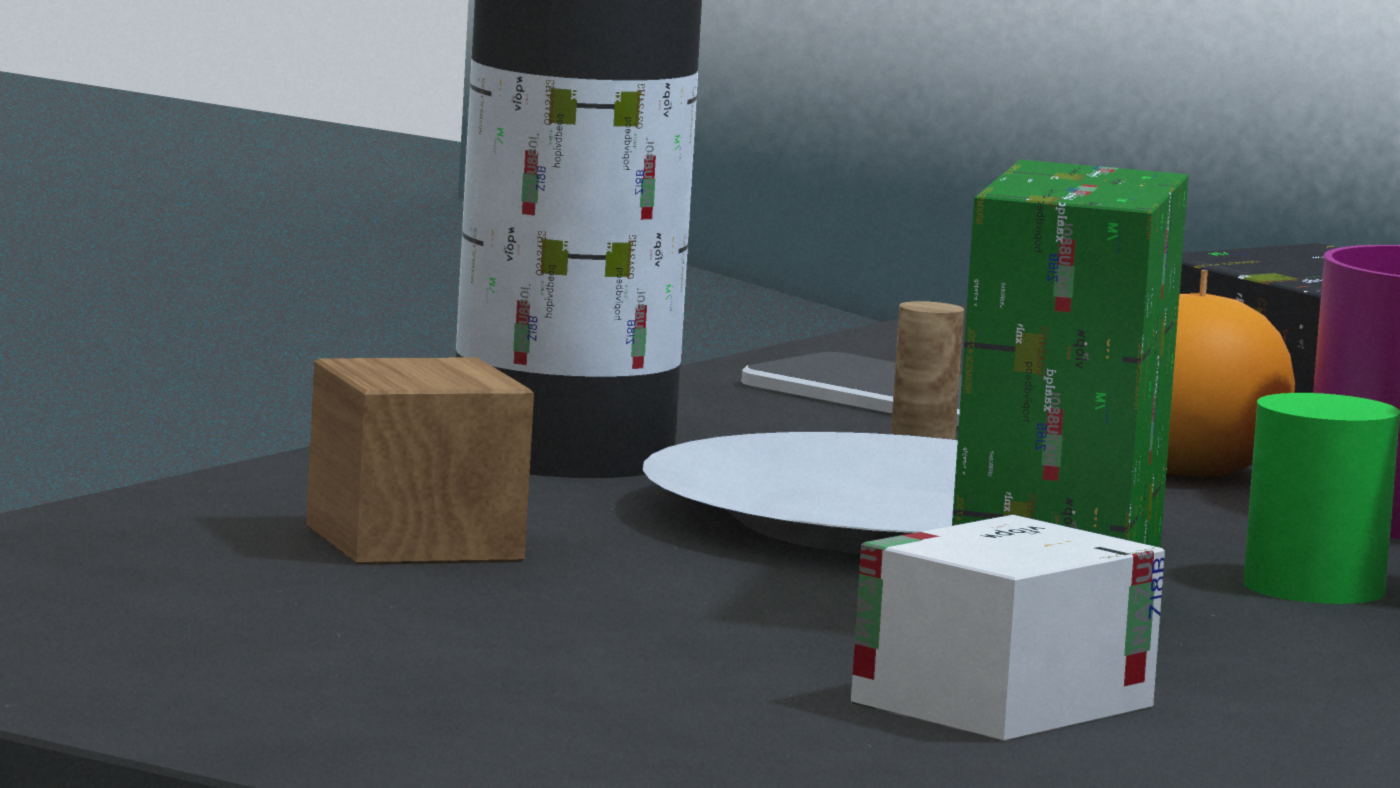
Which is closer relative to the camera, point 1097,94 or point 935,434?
point 935,434

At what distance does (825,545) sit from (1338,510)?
0.190 m

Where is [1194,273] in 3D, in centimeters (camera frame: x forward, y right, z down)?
(257.4, 20.7, -5.0)

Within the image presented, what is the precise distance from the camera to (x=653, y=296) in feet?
7.776

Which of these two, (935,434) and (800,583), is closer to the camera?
(800,583)

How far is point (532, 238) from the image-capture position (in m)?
2.355

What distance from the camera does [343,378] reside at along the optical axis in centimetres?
220.4

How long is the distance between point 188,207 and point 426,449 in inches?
202.12

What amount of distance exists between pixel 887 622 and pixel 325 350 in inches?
174.28

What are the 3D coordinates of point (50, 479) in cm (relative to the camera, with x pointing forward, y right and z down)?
(567.3, -60.0, 7.9)

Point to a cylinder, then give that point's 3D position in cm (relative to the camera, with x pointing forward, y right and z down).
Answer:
(1321, 498), at (221.8, 22.4, 3.8)

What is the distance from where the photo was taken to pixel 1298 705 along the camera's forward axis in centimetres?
206.1

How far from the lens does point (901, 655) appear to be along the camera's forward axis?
2.009 m

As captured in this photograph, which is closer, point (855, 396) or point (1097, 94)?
point (855, 396)

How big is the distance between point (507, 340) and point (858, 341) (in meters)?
0.371

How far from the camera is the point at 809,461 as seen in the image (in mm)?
2375

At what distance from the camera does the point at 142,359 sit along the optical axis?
6.300m

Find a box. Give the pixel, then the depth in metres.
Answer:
(1007, 626), 1.978 metres

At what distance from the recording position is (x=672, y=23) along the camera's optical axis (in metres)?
2.352
